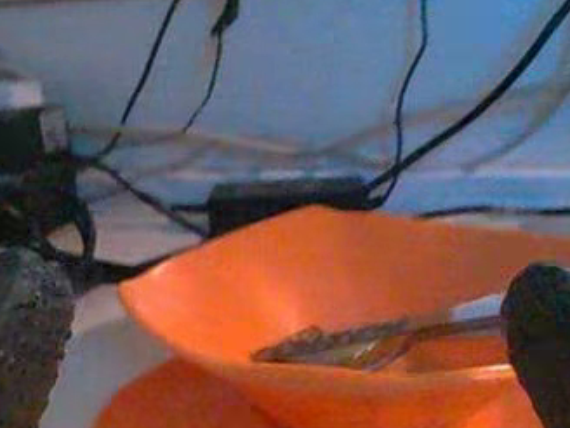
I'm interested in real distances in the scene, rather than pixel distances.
Report the point-to-point distance between the spot at [530, 200] and the spot at [331, 293]. Round it.
Approximately 28cm.
Nearer to camera: the spot at [530, 200], or the spot at [33, 378]?
The spot at [33, 378].
the depth at the spot at [510, 340]? Round it.
Approximately 10cm.
Give me the range from the camera to the spot at [331, 293]. Round it.
Approximately 37cm.
Based on this photo, what's the distance between the spot at [77, 185] and the spot at [391, 56]? Round it.
Approximately 30cm.
Please tell me the depth of the spot at [391, 56] as seen from the camera. Round it.
Approximately 58cm.
